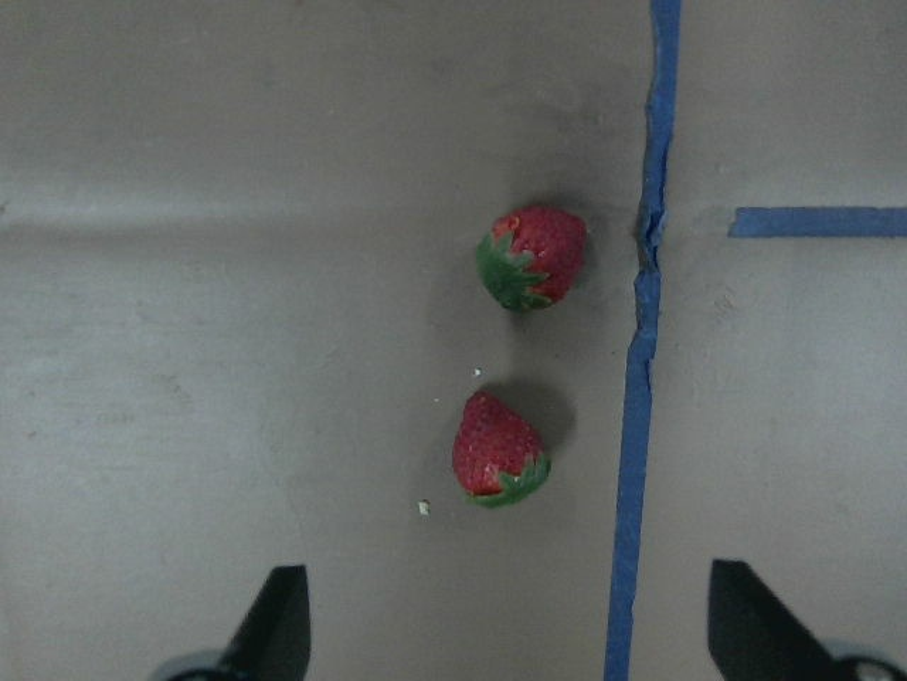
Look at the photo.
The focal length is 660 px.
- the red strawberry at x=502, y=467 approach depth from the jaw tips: 5.1 centimeters
